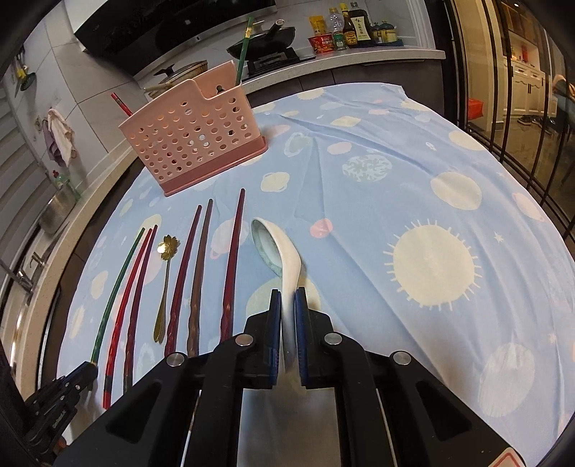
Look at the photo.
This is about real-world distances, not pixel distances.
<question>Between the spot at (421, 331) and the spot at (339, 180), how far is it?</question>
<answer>Straight-line distance, the spot at (339, 180) to the spot at (421, 331): 6.0 inches.</answer>
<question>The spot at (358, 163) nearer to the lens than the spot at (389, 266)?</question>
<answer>no</answer>
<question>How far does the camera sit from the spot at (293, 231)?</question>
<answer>The distance between the lens and the spot at (293, 231) is 7.2 inches.</answer>
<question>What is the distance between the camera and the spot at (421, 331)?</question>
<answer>The camera is separated from the spot at (421, 331) by 4.0 inches.</answer>
